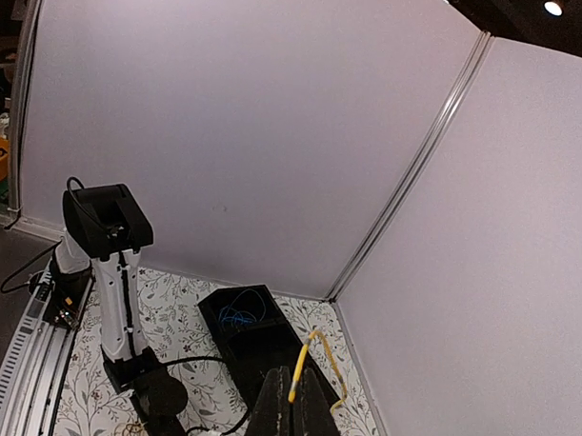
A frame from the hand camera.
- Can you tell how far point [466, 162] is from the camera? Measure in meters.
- About 0.702 meters from the camera.
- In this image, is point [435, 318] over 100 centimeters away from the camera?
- no
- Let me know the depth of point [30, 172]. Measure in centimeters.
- It's roughly 65.8 centimeters from the lens.
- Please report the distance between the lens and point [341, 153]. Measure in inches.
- 31.8 inches from the camera.
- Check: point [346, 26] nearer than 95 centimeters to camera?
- yes
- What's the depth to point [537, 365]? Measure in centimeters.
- 41.5 centimeters from the camera.
